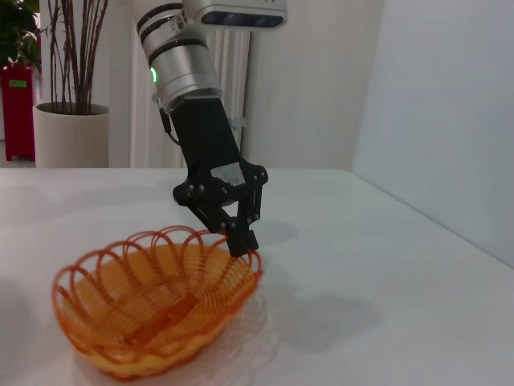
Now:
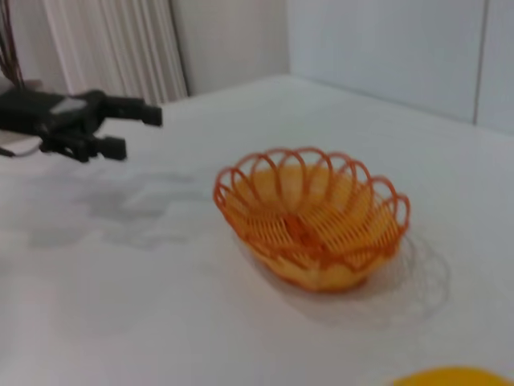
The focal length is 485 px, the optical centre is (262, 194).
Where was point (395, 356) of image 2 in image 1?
out of view
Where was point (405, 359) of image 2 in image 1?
out of view
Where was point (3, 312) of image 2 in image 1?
[19, 339]
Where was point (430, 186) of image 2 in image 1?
[486, 330]
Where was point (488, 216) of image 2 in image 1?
out of view
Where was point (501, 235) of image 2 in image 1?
out of view
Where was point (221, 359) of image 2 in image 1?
out of view
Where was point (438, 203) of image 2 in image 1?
[493, 352]
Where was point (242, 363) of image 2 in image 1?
out of view
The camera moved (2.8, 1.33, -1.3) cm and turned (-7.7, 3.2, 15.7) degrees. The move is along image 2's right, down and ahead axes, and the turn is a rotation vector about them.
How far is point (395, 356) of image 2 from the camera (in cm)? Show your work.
In image 1: out of view, so can't triangulate
Estimated depth ≈ 27.2 cm
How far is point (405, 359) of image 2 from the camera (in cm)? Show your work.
In image 1: out of view, so can't triangulate
Estimated depth ≈ 26.9 cm
